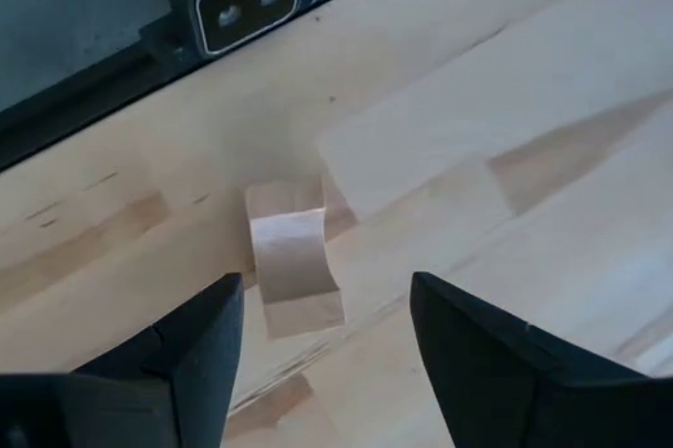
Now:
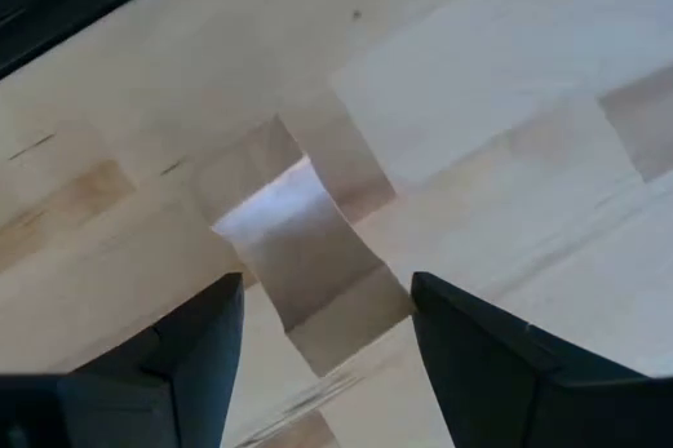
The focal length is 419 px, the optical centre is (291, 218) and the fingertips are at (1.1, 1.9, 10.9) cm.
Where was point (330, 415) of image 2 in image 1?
[310, 376]
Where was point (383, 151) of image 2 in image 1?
[349, 192]
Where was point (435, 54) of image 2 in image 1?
[384, 128]
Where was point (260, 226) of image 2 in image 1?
[273, 239]
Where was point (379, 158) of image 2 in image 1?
[346, 196]
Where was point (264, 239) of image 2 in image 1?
[271, 249]
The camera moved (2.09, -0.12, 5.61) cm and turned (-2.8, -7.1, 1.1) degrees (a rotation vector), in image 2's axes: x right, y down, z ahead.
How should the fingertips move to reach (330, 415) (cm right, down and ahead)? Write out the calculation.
Match in image 1: (310, 376)
Lens distortion: small
With the camera's turn undone = (310, 376) rotated by (2.8, 7.1, -1.1) degrees = (365, 354)
Parallax in y = 354 - 415 = -61 px
Pixels from centre = 354 - 218 = 136 px
Depth = (focal length × move down - pixels from centre × move ahead) / parallax = (419 × (-0.12) - 136 × 5.61) / (-61) = (-50.28 - 762.96) / (-61) = -813.24 / (-61) = 13.3 cm
Right of the camera = (x - centre x) × depth / focal length = (330 - 291) × 13.3 / 419 = 1.2 cm
Down from the camera = (y - centre y) × depth / focal length = (415 - 218) × 13.3 / 419 = 6.3 cm
From the fingertips = (right, down, depth) - fingertips = (1.2, 6.3, 13.3) - (1.1, 1.9, 10.9) = (0.1, 4.4, 2.4) cm
Between the fingers? no
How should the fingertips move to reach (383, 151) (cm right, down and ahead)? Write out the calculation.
Match in image 1: (349, 192)
Lens distortion: small
With the camera's turn undone = (349, 192) rotated by (2.8, 7.1, -1.1) degrees = (403, 169)
Parallax in x = 403 - 383 = 20 px
Pixels from centre = 403 - 291 = 112 px
Depth = (focal length × move right - pixels from centre × move ahead) / parallax = (419 × 2.09 - 112 × 5.61) / 20 = (875.71 - 628.32) / 20 = 247.39 / 20 = 12.4 cm
Right of the camera = (x - centre x) × depth / focal length = (383 - 291) × 12.4 / 419 = 2.7 cm
Down from the camera = (y - centre y) × depth / focal length = (151 - 218) × 12.4 / 419 = -2.0 cm
From the fingertips = (right, down, depth) - fingertips = (2.7, -2.0, 12.4) - (1.1, 1.9, 10.9) = (1.6, -3.9, 1.5) cm
Between the fingers? no
